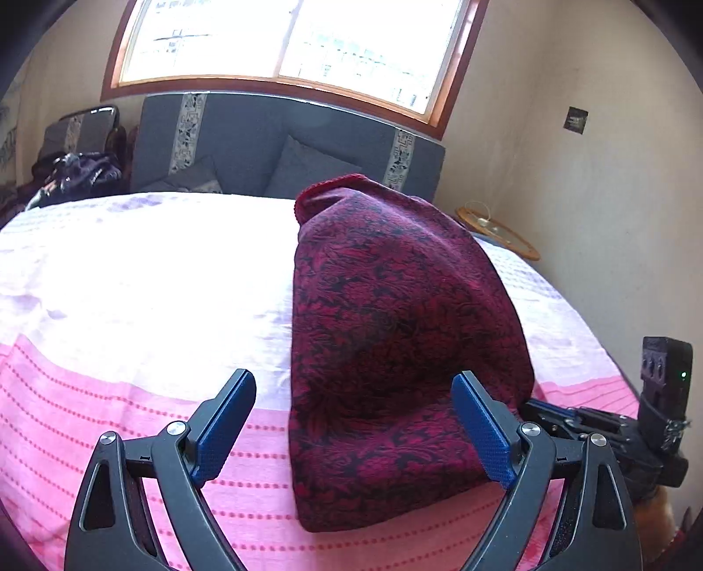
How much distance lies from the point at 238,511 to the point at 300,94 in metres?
1.413

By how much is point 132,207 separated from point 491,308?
1.636 feet

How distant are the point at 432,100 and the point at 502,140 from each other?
536 mm

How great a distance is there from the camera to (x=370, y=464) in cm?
11.5

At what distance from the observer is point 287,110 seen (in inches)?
36.15

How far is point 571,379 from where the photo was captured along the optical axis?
28.3 centimetres

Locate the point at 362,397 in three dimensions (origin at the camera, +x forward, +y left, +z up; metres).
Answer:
(0.146, -0.006, -0.058)

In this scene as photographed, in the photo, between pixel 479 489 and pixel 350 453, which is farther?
pixel 479 489

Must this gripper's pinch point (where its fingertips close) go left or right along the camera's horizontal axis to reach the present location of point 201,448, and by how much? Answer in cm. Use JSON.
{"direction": "left", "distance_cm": 4.5}

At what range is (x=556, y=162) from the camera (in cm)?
114.8

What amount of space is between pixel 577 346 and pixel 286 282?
0.491 metres

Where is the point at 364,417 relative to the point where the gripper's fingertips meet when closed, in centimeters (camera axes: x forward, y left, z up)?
(1.0, -0.7, -3.4)

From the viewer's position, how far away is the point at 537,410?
17.5 centimetres

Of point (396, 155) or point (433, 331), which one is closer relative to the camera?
point (433, 331)

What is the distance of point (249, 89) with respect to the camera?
3.007ft

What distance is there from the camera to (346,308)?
16.0cm

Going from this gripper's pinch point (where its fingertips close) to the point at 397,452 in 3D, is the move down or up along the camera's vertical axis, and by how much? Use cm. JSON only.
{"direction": "down", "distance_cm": 4.7}

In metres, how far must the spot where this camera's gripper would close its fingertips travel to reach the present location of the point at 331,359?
0.018

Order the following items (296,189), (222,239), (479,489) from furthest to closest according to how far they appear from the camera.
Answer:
(296,189), (222,239), (479,489)

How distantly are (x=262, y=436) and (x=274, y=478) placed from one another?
2.9 centimetres

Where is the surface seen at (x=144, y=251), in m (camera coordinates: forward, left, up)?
(0.243, 0.242, 0.051)

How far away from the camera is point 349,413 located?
0.456ft

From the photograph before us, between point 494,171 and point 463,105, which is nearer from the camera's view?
point 463,105

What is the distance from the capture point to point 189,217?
0.331 metres

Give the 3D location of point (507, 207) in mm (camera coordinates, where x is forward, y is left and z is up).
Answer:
(1551, -1064, 600)

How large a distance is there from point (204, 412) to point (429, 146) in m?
1.411

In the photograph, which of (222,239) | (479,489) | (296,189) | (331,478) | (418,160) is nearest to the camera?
(331,478)
